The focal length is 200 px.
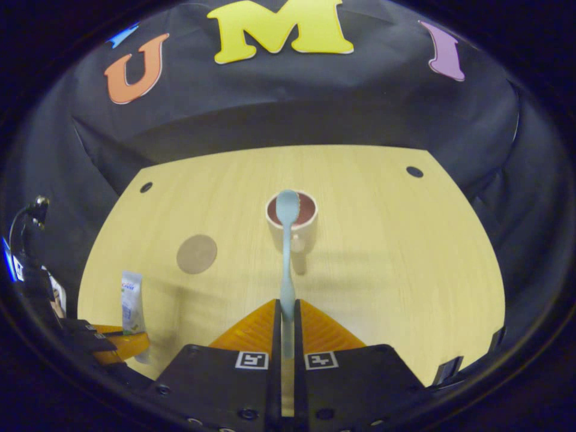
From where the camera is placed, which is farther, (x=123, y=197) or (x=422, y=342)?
(x=123, y=197)

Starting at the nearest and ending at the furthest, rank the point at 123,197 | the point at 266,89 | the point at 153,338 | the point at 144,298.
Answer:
the point at 153,338
the point at 144,298
the point at 266,89
the point at 123,197

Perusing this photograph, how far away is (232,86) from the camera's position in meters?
0.392

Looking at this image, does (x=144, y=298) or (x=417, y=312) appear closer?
(x=417, y=312)

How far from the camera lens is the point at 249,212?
0.422 metres

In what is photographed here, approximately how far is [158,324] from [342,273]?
36.4 cm

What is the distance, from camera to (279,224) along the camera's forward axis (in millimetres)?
274

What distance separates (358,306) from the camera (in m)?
0.265

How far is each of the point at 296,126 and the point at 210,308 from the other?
556 millimetres

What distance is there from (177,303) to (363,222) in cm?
41.1

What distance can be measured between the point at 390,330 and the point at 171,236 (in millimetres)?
488

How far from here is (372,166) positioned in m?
0.506

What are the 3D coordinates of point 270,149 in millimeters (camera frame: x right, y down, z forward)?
(-56, -254, 609)

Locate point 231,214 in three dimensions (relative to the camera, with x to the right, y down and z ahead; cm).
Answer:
(-12.7, -0.4, 42.2)

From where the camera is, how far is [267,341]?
0.081 m

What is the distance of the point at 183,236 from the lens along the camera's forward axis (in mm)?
386

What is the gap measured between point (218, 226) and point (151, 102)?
0.520 m

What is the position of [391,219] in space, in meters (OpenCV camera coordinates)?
(0.225, 0.007, 0.378)

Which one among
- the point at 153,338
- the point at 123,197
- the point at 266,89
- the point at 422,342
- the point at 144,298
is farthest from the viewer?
the point at 123,197

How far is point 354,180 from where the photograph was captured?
0.470 metres

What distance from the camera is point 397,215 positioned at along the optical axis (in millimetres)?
383

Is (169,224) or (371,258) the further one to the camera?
(169,224)

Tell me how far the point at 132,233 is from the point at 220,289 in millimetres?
335
